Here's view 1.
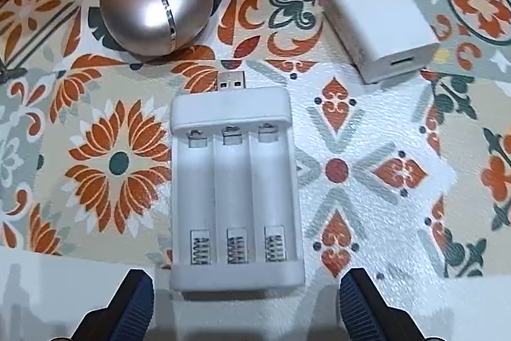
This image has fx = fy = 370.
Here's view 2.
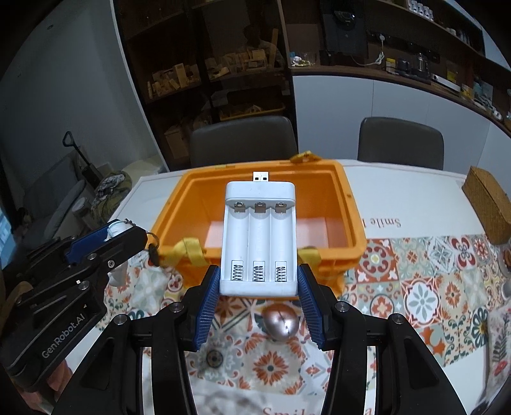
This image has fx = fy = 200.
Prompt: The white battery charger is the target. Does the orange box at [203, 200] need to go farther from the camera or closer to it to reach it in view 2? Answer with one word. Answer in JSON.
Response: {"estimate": "closer"}

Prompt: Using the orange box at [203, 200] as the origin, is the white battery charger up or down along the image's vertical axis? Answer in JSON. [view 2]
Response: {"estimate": "down"}

